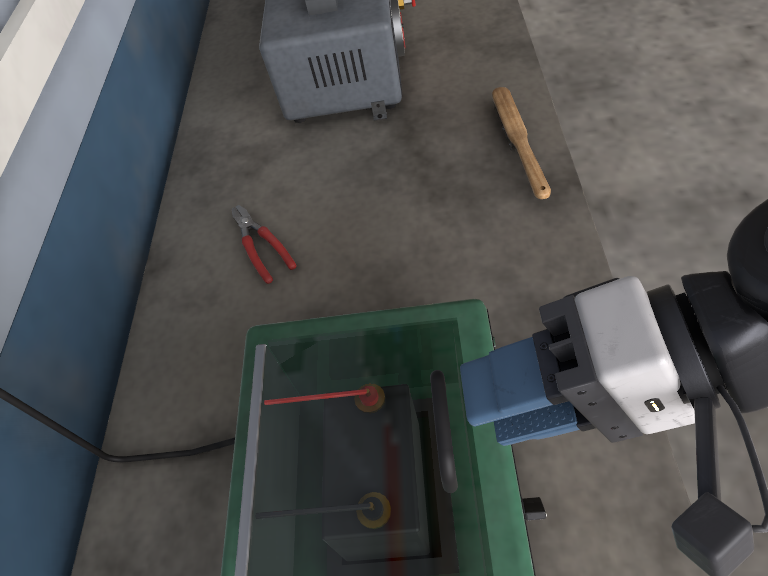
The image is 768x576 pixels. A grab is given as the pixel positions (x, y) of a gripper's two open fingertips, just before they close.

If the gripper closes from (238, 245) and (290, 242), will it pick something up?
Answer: Yes

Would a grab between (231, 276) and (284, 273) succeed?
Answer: No

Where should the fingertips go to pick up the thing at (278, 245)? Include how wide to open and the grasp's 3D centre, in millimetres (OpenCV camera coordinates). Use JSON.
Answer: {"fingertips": [[239, 253], [277, 231]], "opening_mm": 69, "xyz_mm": [-199, -72, 915]}

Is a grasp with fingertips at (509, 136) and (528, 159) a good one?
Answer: No

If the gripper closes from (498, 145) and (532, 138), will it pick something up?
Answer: Yes

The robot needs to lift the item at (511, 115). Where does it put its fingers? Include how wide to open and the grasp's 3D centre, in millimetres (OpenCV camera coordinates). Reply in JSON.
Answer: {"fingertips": [[504, 153], [533, 147]], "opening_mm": 48, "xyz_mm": [219, -223, 937]}

